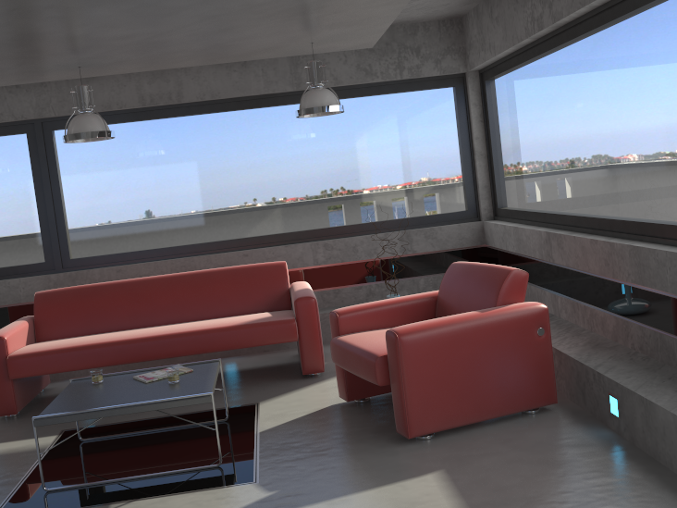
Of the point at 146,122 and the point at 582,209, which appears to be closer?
the point at 582,209

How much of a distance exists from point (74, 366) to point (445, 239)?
379 centimetres

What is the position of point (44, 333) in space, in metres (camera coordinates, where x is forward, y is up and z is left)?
(7.07, -0.68, 2.53)

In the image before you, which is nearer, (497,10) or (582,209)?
(582,209)

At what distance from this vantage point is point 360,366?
16.5 feet

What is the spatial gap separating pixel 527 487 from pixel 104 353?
3.63 metres

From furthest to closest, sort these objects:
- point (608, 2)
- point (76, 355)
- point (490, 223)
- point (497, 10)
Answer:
point (490, 223) → point (497, 10) → point (76, 355) → point (608, 2)

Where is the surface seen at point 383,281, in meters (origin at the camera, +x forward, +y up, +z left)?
(8.23, -0.28, -0.45)

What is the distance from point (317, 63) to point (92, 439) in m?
3.23

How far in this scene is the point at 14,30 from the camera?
187 inches

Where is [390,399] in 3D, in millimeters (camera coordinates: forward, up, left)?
(5728, -1011, -364)

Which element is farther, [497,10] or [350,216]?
[350,216]

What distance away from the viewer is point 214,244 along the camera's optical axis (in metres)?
8.13

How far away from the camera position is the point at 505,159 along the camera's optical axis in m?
7.87

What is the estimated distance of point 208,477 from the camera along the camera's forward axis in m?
4.61

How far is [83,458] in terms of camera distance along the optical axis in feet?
17.1

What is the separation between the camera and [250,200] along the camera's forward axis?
8177 millimetres

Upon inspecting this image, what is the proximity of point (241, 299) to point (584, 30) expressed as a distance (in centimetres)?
358

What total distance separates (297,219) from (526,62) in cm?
273

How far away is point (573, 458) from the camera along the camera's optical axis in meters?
4.24

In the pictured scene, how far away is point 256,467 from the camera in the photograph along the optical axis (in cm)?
475

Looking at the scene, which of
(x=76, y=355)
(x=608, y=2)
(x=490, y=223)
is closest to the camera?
(x=608, y=2)

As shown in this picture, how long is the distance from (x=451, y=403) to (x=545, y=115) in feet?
9.57
